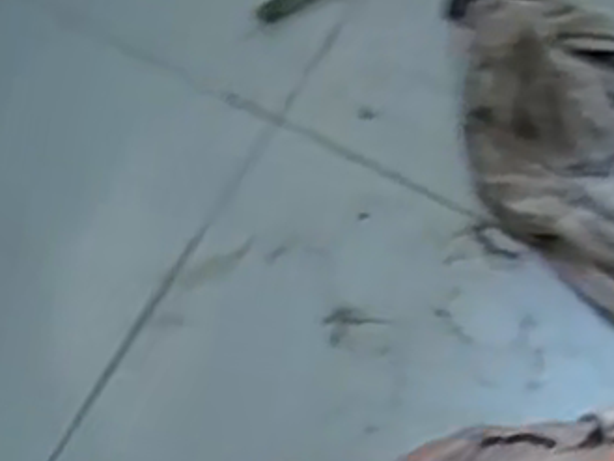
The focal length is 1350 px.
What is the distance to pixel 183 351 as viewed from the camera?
1.236m

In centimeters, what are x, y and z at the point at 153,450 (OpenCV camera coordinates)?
(-13.6, 19.6, 119.2)

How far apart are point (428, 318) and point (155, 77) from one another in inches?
15.16

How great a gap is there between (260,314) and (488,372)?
214 millimetres

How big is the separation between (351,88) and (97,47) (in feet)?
0.914

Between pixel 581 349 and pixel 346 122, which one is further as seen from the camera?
pixel 346 122

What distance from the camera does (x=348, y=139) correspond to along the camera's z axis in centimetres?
136.4

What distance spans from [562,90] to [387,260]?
25.2 cm

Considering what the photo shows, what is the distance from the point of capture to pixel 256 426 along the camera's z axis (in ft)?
3.956

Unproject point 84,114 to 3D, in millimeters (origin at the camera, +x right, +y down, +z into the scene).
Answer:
(-228, -119, 1387)

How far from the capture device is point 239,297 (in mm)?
1268

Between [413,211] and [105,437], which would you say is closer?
[105,437]

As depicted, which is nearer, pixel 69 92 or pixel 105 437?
pixel 105 437

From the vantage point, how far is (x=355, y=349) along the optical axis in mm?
1239

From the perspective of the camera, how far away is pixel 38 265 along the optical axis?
1316 millimetres

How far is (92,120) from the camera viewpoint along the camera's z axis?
1.385 metres

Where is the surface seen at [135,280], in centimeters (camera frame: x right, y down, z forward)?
(-16.7, 4.9, 131.2)

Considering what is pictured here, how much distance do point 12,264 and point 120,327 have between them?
12.8 cm

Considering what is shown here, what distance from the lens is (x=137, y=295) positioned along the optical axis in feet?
4.283

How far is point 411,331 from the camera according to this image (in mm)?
1249

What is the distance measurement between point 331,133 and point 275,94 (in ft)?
0.234
